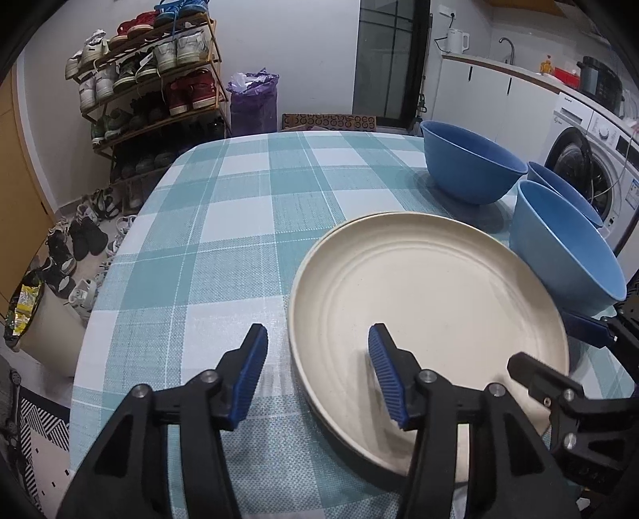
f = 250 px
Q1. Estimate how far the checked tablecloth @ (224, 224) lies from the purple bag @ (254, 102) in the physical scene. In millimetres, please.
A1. 742 millimeters.

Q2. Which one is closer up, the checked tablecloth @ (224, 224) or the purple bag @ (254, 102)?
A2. The checked tablecloth.

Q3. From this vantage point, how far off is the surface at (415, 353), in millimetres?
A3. 134 millimeters.

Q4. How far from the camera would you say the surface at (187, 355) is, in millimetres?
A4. 143 millimeters.

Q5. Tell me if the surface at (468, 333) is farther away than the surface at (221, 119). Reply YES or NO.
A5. NO.

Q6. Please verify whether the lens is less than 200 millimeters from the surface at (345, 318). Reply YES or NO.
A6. YES.

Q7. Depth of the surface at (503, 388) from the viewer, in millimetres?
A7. 59 millimeters.

